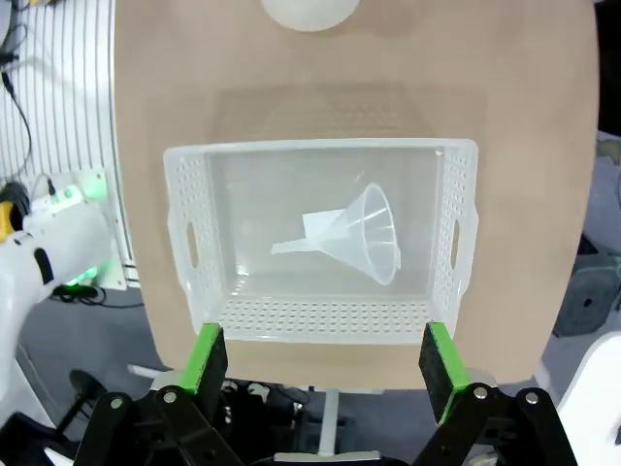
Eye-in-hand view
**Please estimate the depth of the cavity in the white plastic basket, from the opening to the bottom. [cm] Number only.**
7.5

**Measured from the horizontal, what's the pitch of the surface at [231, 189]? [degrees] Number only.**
0

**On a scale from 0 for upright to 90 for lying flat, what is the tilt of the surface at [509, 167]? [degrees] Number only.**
90

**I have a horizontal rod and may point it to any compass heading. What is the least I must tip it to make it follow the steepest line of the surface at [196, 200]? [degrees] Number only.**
87

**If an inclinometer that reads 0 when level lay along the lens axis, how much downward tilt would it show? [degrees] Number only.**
69

